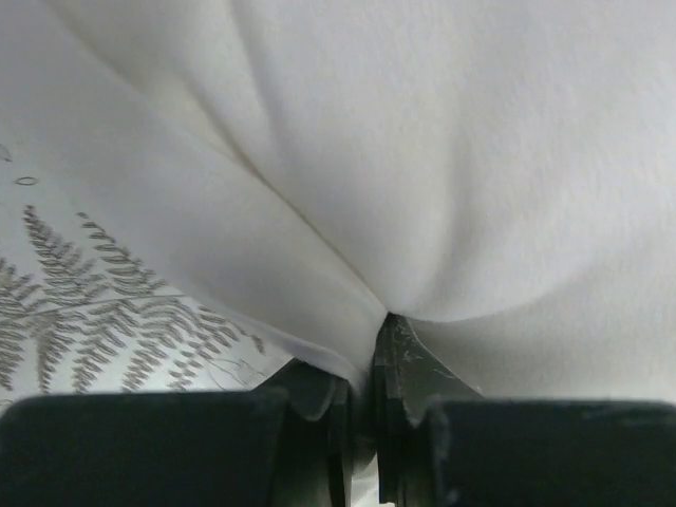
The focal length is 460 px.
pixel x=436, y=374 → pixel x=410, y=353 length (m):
0.013
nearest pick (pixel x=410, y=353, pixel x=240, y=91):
pixel x=410, y=353
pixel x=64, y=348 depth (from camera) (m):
0.198
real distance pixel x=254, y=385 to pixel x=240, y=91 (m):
0.147
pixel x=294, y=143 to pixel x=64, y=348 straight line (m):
0.132
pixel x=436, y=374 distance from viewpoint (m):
0.085
